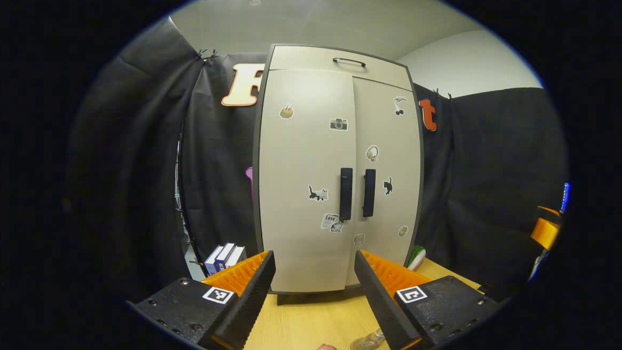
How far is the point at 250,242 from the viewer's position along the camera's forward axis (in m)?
0.755

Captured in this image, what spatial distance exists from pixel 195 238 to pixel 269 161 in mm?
653

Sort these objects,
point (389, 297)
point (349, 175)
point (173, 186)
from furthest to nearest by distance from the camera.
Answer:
point (173, 186) → point (349, 175) → point (389, 297)

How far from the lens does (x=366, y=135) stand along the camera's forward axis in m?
0.452

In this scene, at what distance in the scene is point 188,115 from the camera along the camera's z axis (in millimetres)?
611

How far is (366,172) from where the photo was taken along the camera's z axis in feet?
1.395

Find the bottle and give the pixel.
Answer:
[371,340]

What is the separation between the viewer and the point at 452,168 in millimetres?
899

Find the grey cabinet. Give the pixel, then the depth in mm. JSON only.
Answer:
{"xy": [337, 160], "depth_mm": 438}

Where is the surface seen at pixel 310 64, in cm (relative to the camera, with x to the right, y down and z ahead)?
(-0.5, -38.7, 42.3)

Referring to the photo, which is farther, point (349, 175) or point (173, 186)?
point (173, 186)

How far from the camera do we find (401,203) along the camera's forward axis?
0.477 metres

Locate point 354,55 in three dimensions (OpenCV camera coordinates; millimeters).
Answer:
(148, -479, 444)

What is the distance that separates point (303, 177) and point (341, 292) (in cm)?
59.8

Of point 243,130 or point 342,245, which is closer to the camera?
point 342,245

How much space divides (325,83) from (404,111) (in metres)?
0.284

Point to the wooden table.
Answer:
[305,325]

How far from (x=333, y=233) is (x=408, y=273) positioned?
368mm

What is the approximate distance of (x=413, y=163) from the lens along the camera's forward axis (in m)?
0.478

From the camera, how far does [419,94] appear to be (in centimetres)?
90.5
